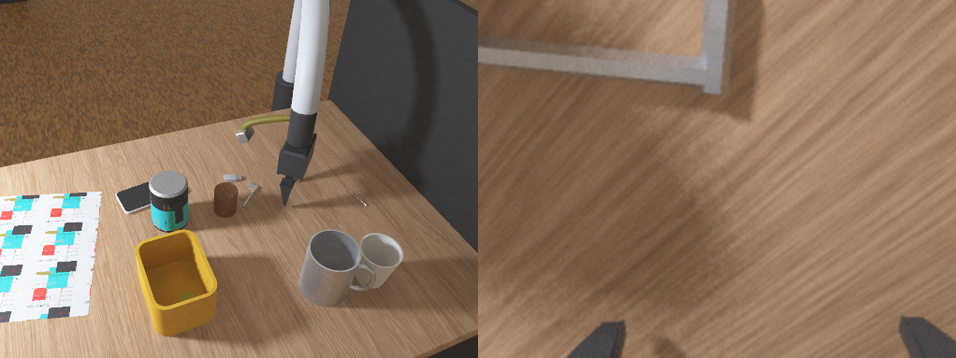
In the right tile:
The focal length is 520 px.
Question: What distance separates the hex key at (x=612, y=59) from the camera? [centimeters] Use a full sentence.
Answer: The hex key at (x=612, y=59) has a depth from the camera of 12 centimeters.

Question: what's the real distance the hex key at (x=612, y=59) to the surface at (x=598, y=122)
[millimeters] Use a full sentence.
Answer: The actual distance between the hex key at (x=612, y=59) and the surface at (x=598, y=122) is close to 20 millimeters.

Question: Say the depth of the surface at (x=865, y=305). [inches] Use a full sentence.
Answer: The estimated depth of the surface at (x=865, y=305) from the camera is 6 inches.

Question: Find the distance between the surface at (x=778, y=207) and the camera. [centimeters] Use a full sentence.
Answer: The surface at (x=778, y=207) lies at roughly 14 centimeters from the camera.

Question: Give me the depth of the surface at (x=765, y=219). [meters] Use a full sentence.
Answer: From the viewpoint of this photo, the surface at (x=765, y=219) is 0.14 meters away.

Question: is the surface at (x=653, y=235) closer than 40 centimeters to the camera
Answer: yes

